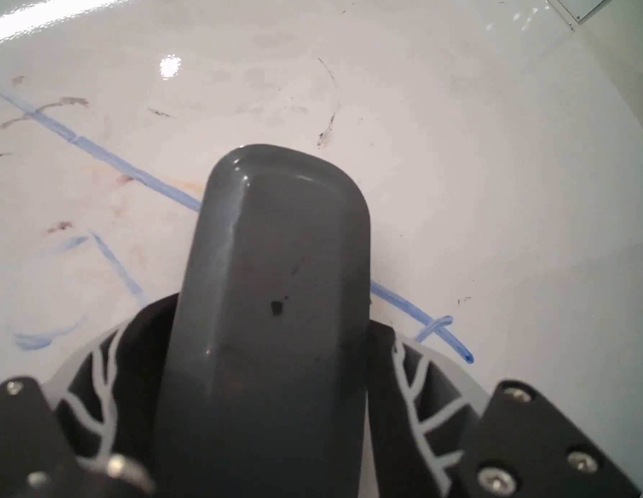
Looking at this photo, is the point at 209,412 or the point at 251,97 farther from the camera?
the point at 251,97

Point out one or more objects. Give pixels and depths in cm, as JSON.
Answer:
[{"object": "dark grey eraser", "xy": [273, 331], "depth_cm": 9.2}, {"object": "whiteboard", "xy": [258, 31], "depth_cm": 16.2}]

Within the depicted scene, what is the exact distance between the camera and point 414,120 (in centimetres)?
18.8

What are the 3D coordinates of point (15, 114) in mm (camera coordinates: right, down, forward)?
(-109, -48, 101)

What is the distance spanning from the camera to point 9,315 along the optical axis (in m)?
0.085

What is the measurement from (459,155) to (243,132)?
120 mm

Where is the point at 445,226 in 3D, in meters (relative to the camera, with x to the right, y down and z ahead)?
(0.060, -0.010, 0.172)

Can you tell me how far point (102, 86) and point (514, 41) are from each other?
0.322m

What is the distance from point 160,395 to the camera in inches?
3.29

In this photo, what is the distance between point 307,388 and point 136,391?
43 mm

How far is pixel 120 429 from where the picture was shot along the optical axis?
2.42 inches

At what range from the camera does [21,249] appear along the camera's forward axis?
0.091 metres

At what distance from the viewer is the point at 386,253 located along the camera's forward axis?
0.152 meters

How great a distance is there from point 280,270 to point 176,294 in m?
0.038

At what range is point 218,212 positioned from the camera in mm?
96

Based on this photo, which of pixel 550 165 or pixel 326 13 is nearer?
pixel 326 13

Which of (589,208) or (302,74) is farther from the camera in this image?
(589,208)

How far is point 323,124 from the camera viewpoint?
160 millimetres
